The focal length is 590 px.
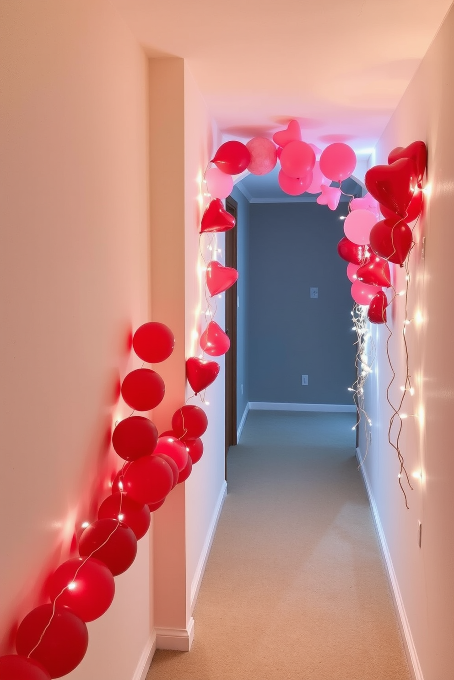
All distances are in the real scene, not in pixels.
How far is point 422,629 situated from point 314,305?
14.8 ft

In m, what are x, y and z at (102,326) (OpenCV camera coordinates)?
(-0.37, -0.04, 1.75)

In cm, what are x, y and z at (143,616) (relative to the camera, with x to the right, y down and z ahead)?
(-32, 108, 230)

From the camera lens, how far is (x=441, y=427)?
73.0 inches

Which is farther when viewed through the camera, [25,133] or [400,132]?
[400,132]

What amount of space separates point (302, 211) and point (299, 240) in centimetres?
30

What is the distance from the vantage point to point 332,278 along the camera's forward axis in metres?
6.36

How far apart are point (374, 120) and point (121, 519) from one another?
2398mm

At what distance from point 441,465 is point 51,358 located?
1.22m

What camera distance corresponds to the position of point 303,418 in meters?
6.21

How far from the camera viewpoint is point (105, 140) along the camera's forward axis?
175 centimetres

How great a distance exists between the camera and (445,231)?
71.6 inches

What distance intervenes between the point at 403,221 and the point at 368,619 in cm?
177

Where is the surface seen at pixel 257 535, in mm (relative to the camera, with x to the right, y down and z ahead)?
(184, 1169, 3531)

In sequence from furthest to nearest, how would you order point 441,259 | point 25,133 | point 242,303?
1. point 242,303
2. point 441,259
3. point 25,133

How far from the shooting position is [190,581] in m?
2.64

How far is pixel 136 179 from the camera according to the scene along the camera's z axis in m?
2.12

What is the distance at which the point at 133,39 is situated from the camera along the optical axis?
205 cm

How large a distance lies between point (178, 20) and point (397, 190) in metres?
0.92

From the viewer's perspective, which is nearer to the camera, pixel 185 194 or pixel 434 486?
pixel 434 486

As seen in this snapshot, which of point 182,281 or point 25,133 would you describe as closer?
point 25,133

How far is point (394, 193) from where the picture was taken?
6.77ft

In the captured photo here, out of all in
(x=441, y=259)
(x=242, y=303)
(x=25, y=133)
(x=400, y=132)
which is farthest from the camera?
(x=242, y=303)
